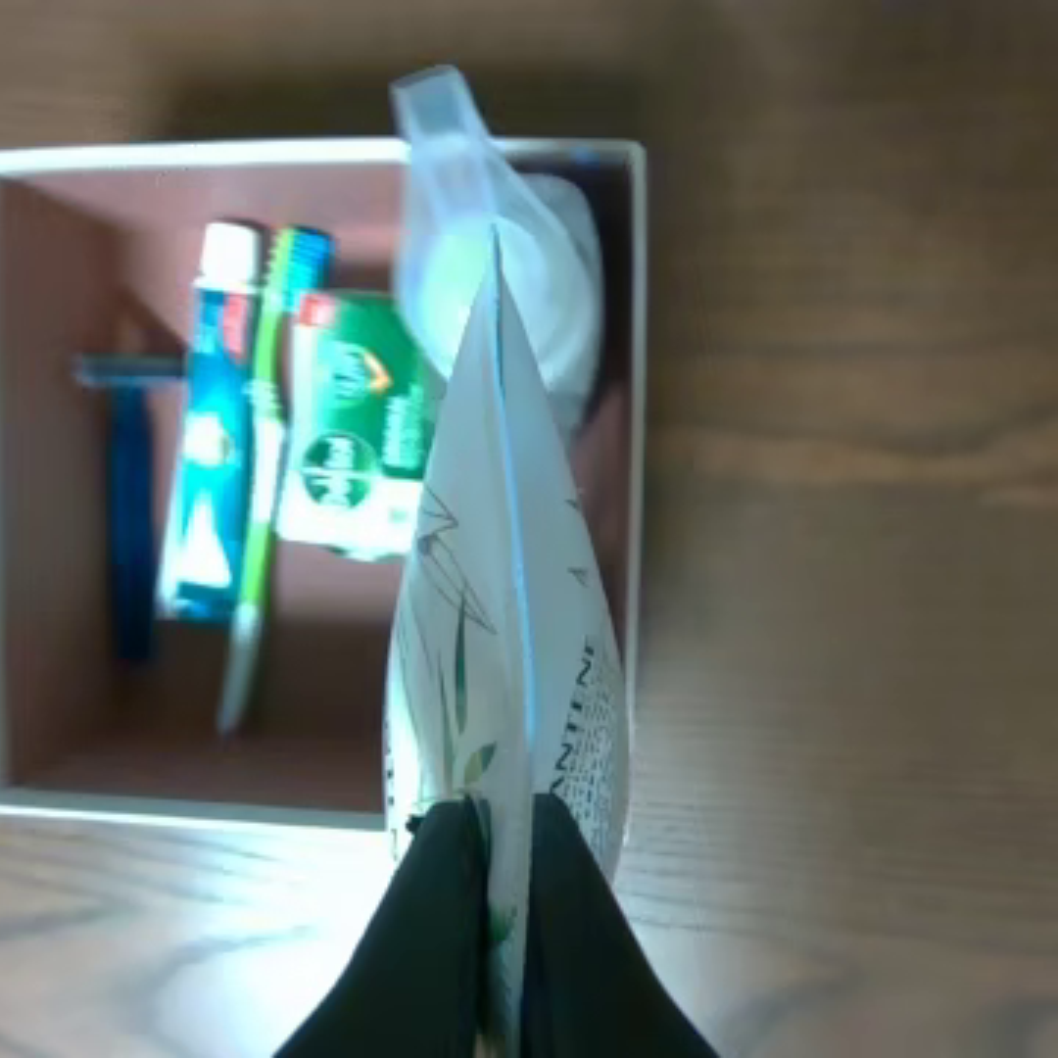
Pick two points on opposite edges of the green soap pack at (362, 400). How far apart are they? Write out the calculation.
True span ≈ 8.9 cm
Opposite edges: (350, 555), (371, 294)
Span in pixels = √((371 − 350)² + (555 − 294)²) = 262 px
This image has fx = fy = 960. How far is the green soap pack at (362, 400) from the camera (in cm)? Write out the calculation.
Depth = focal length × true span / span in pixels = 960 × 8.9 / 262 = 32.6 cm
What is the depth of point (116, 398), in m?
0.348
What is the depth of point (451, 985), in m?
0.060
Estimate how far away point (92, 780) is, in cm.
29.6
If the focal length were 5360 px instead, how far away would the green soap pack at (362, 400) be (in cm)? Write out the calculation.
Depth = focal length × true span / span in pixels = 5360 × 8.9 / 262 = 182.1 cm
